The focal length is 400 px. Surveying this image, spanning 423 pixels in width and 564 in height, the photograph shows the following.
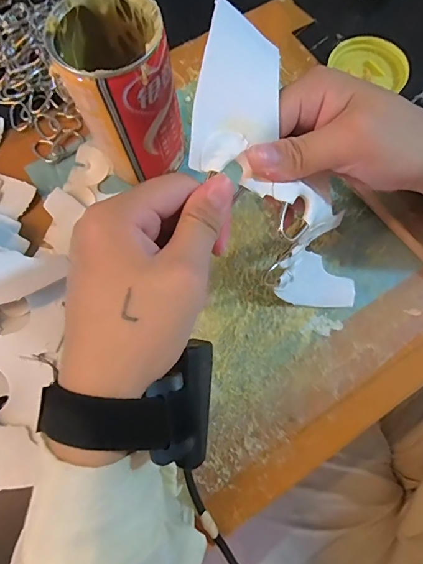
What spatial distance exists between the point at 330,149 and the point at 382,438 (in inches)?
13.14

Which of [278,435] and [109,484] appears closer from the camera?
[109,484]

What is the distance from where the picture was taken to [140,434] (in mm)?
173

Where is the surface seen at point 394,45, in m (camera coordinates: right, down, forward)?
(0.157, -0.203, 0.334)

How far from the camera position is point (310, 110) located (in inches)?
7.80

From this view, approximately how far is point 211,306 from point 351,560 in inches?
10.60

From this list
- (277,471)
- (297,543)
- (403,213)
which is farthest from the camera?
(297,543)

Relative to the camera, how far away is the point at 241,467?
26.6 centimetres

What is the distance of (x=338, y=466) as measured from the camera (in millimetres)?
376

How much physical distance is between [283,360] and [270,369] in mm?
11

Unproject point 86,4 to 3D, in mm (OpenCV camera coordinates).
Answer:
(-72, -162, 234)

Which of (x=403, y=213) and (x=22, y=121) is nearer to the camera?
(x=403, y=213)

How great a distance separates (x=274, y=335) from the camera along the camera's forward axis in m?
0.284

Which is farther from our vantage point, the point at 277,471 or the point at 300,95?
the point at 277,471

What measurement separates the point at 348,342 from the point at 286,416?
6.7 cm

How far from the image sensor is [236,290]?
0.974 feet

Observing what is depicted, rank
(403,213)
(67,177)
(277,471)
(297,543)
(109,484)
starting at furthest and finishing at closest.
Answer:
(297,543), (67,177), (403,213), (277,471), (109,484)

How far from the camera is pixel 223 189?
0.191 m

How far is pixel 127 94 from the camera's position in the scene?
9.05 inches

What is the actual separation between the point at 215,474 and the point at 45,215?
0.760 ft

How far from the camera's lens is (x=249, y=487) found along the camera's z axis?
263 mm

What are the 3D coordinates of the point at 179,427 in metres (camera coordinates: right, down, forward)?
(-0.014, 0.066, 0.186)

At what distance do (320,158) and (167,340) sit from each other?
0.114 metres
